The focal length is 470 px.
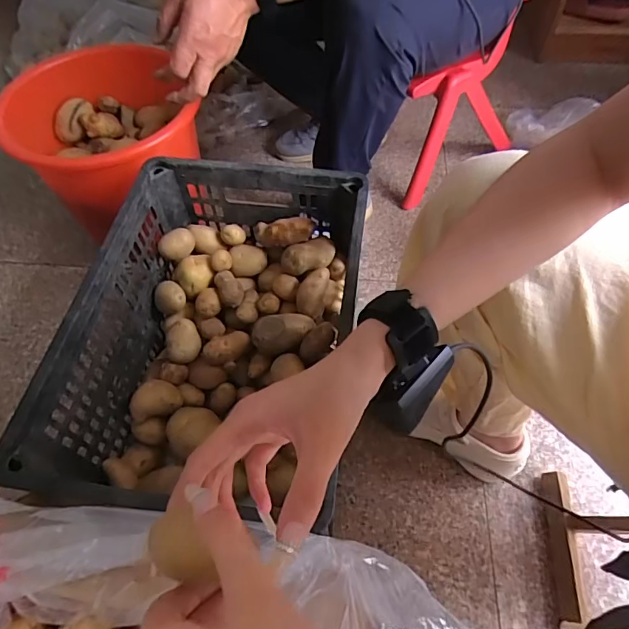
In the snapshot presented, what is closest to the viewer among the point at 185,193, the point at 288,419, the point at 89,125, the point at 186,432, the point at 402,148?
the point at 288,419

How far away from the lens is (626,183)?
0.988ft

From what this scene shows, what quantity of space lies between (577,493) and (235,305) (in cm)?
59.2

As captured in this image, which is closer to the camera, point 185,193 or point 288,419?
point 288,419

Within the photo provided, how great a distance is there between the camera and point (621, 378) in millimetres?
386

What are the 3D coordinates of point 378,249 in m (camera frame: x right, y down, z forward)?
(0.135, -0.137, 0.970)

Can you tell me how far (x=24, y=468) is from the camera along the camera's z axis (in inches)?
18.62

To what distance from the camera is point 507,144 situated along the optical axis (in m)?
1.10

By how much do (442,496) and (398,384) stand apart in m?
0.47

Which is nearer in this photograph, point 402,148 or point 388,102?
point 388,102

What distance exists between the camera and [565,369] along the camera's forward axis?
398mm

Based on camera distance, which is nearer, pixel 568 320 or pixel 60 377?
pixel 568 320

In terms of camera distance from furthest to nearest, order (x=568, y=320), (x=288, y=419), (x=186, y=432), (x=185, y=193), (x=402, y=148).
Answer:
(x=402, y=148) > (x=185, y=193) > (x=186, y=432) > (x=568, y=320) > (x=288, y=419)

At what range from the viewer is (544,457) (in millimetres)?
737

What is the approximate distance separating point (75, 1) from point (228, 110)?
588 mm

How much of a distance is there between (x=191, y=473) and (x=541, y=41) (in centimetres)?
151.6

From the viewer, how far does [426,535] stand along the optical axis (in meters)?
0.68

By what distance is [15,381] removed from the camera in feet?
2.69

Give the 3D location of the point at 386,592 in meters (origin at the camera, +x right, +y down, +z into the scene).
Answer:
(0.054, 0.206, 0.350)

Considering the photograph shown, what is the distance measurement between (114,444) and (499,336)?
546mm

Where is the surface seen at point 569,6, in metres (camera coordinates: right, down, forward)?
(0.700, -0.846, 1.251)

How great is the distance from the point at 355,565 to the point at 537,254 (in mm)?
264

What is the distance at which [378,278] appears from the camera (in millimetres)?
927
